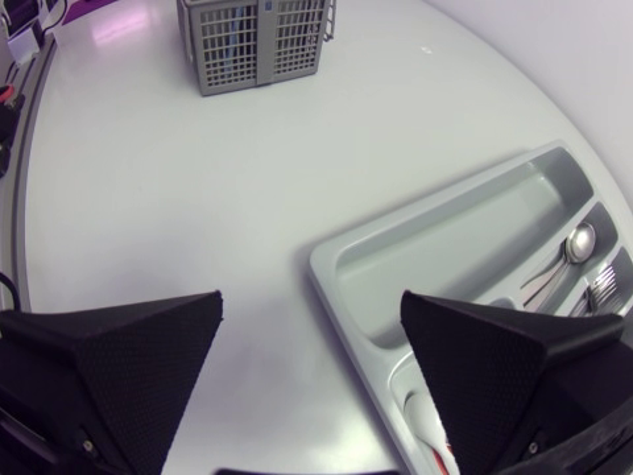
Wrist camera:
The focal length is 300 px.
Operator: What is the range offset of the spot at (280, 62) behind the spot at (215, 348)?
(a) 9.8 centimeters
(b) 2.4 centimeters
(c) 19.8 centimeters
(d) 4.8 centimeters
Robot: (a)
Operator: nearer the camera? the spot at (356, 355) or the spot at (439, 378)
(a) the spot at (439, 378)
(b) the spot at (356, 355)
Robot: (a)
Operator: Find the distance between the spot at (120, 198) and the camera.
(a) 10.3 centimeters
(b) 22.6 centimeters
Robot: (b)
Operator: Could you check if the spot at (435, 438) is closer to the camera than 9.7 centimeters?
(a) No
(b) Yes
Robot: (a)
